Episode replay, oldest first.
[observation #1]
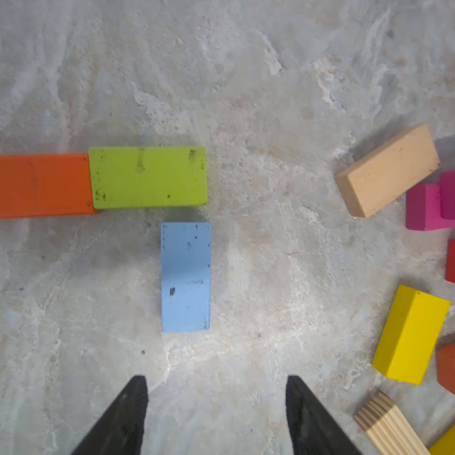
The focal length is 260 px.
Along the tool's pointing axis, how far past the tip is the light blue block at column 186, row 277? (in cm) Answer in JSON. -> {"estimate_cm": 6.2}
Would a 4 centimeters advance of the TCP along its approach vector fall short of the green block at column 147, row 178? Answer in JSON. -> {"estimate": true}
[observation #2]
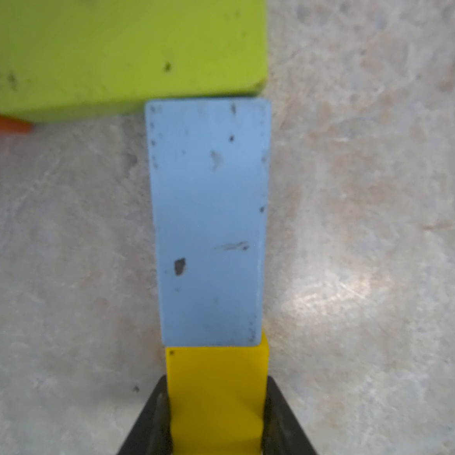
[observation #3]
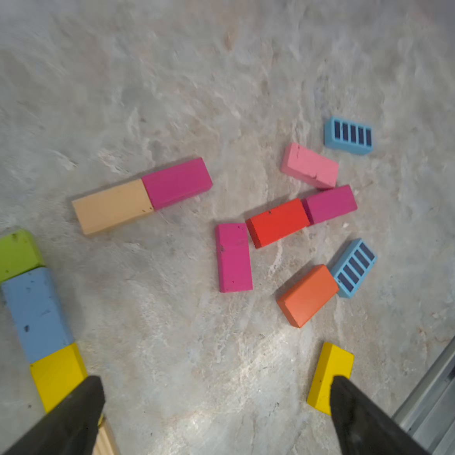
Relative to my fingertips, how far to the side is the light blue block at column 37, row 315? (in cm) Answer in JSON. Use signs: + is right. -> {"right_cm": -13.6}
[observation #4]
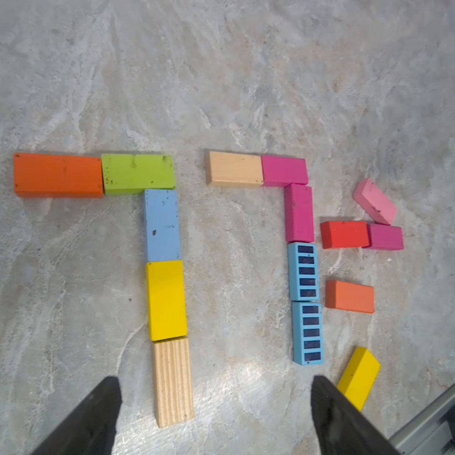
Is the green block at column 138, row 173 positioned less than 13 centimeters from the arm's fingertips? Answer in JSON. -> {"estimate": false}
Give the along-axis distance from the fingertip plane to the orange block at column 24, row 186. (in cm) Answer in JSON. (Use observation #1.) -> {"estimate_cm": 6.7}
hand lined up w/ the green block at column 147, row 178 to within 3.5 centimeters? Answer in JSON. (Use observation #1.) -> {"estimate": false}
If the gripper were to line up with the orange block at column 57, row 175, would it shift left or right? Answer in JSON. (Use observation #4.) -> {"estimate": "left"}
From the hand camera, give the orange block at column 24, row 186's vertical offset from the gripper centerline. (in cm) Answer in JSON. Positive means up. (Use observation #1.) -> {"up_cm": 5.0}
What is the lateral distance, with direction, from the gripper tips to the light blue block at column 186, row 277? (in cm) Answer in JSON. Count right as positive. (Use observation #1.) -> {"right_cm": -1.7}
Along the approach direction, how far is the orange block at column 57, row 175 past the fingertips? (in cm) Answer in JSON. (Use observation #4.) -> {"estimate_cm": 14.1}
